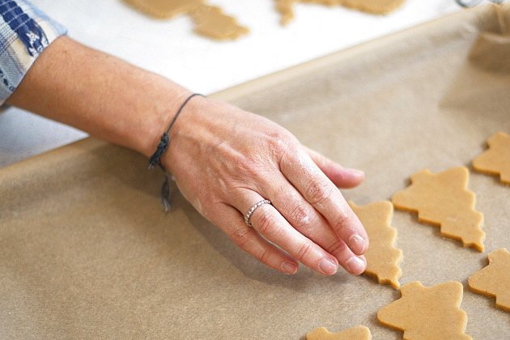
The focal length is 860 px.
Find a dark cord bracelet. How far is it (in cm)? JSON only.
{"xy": [161, 151], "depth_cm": 66.4}
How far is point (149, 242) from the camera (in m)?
0.661
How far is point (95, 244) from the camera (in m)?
0.658
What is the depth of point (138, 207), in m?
0.682
